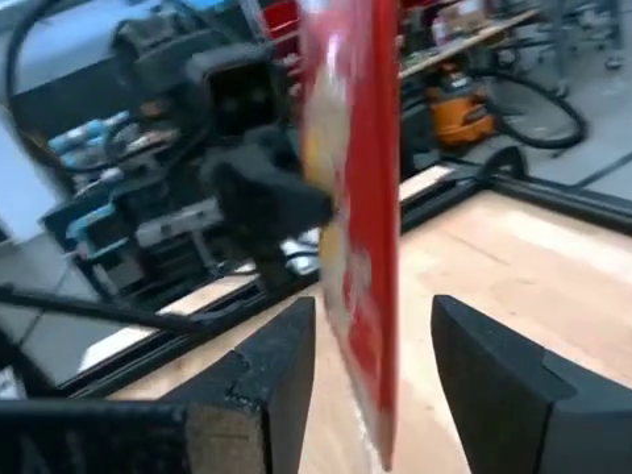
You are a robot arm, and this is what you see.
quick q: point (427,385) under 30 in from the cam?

Yes.

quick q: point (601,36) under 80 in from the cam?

No.

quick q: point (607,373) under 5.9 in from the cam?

No.

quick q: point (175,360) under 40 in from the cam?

Yes.

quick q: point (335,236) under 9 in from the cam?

Yes.

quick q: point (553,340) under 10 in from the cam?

No.

